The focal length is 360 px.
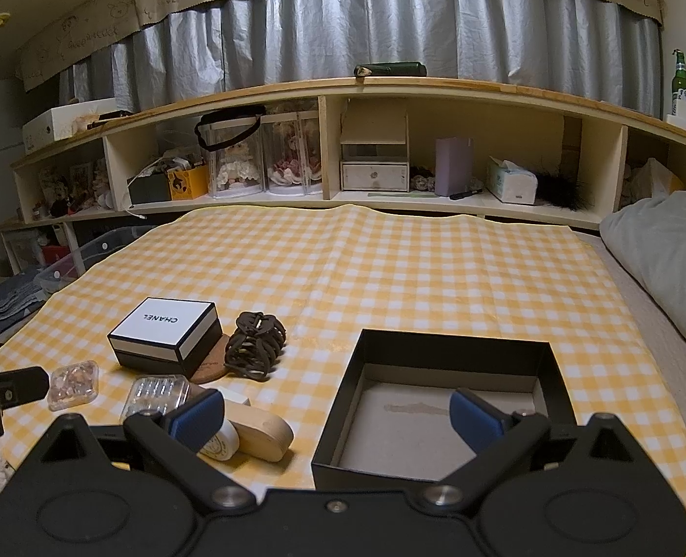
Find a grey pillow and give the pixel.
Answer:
(674, 266)

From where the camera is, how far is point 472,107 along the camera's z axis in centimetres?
84.3

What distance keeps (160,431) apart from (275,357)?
33.3 cm

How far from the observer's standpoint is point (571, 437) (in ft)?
0.239

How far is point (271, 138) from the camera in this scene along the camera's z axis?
2.844 ft

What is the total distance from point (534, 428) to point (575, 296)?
1.693 ft

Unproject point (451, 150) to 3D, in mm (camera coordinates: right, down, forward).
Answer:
(247, -296, 772)

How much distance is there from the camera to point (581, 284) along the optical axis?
0.509 meters

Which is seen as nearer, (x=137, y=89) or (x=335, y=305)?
(x=335, y=305)

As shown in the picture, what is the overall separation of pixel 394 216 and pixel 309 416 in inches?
20.59

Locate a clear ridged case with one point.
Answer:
(154,395)

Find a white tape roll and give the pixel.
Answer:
[220, 444]

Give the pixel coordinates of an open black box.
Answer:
(445, 403)

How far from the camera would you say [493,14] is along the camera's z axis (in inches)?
29.93

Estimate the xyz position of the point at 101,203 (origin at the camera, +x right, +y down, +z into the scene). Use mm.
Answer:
(-821, -270, 1021)

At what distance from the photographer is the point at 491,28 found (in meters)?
0.776

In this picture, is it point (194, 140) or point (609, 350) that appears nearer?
point (609, 350)

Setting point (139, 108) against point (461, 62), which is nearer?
point (461, 62)

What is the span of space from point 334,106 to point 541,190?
0.552 m

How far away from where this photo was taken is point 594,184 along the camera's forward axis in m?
0.737

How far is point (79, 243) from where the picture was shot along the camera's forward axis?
110.9 cm
